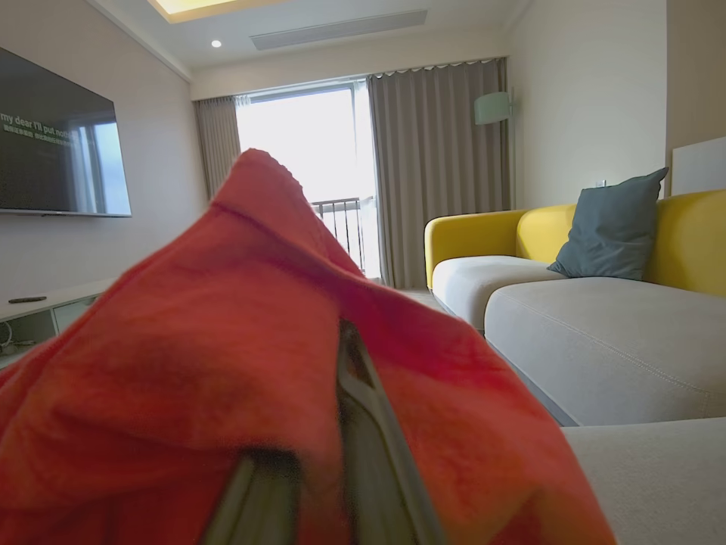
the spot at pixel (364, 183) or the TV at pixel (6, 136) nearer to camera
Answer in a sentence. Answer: Between the spot at pixel (364, 183) and the TV at pixel (6, 136), the lens is nearest to the TV at pixel (6, 136).
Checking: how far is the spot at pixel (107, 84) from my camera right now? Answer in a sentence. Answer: The spot at pixel (107, 84) sits 224 centimeters from the camera.
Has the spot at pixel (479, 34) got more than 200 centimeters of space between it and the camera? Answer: Yes
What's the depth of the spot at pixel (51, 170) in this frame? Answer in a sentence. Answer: In this image, the depth of the spot at pixel (51, 170) is roughly 164 centimeters.
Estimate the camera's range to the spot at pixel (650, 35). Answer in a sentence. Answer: The image puts the spot at pixel (650, 35) at a depth of 182 centimeters.
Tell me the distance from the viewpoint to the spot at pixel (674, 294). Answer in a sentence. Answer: Judging by eye, the spot at pixel (674, 294) is 118 centimeters from the camera.
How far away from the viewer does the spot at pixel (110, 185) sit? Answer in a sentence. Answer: Looking through the camera, the spot at pixel (110, 185) is about 207 centimeters away.
